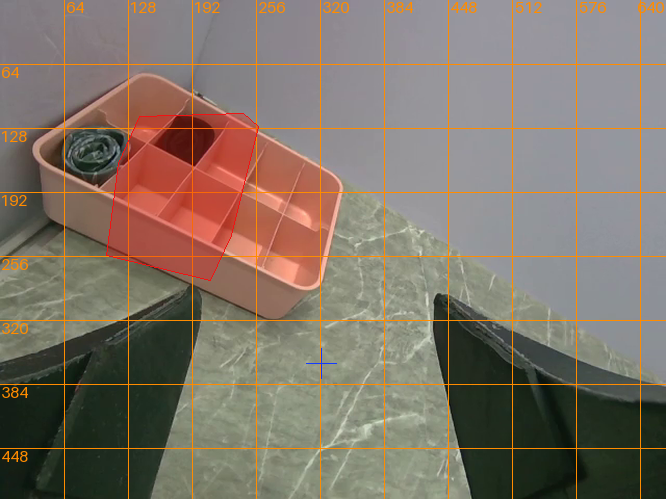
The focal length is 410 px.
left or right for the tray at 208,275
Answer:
left
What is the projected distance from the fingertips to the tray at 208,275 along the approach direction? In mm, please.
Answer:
177 mm
